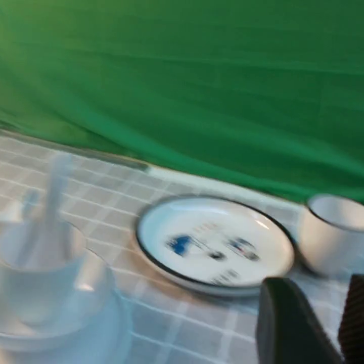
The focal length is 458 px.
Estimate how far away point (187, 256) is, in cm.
52.1
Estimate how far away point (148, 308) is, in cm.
44.9
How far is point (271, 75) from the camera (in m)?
0.63
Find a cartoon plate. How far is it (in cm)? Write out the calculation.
Position in the image: (216, 244)
Edges: (135, 226), (292, 265)
Apparent size = sqrt((292 - 135)^2 + (265 - 226)^2) = 162 px
Actual size: about 17.9 cm
Distance from the camera = focal length * actual size / apparent size = 458 * 17.9 / 162 = 50.6 cm
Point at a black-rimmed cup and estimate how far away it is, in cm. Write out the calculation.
Position in the image: (335, 232)
Edges: (302, 262), (355, 201)
Apparent size = sqrt((355 - 302)^2 + (262 - 201)^2) = 81 px
Actual size: about 9.1 cm
Distance from the camera = focal length * actual size / apparent size = 458 * 9.1 / 81 = 51.5 cm
